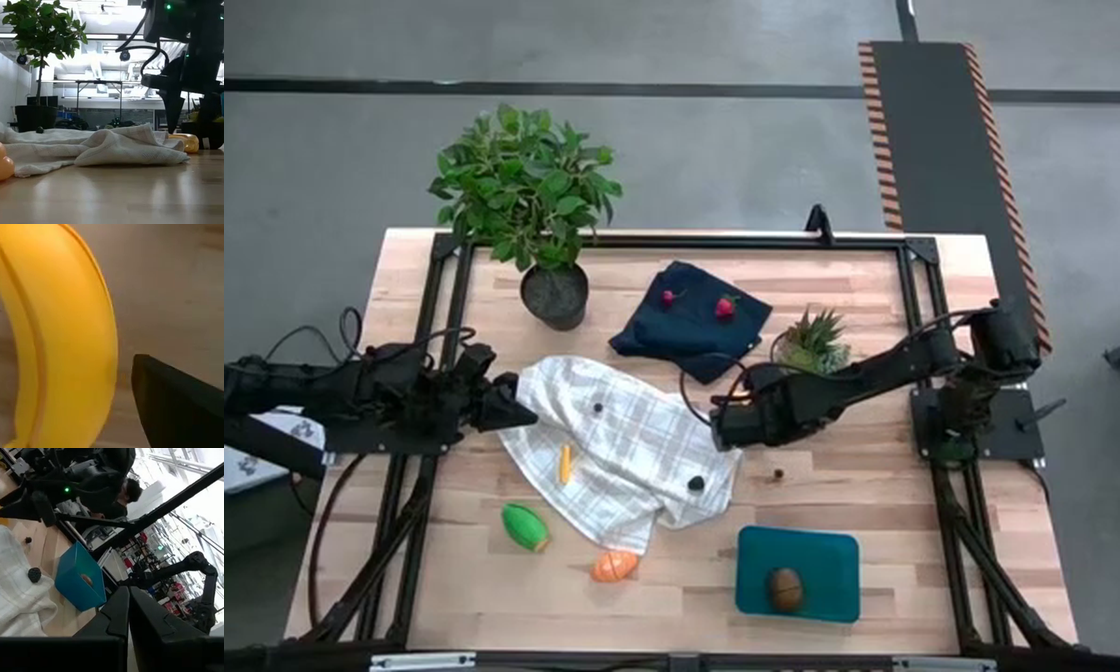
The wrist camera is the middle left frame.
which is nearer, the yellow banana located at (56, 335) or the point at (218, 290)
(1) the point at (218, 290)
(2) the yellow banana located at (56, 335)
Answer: (2)
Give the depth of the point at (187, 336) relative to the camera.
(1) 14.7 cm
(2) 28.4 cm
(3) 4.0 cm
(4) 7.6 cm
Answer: (1)
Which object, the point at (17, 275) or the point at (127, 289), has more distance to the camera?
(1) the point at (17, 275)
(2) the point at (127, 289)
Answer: (2)
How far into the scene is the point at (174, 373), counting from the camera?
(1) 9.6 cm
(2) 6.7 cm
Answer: (1)
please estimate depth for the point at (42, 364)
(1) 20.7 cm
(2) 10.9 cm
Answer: (2)
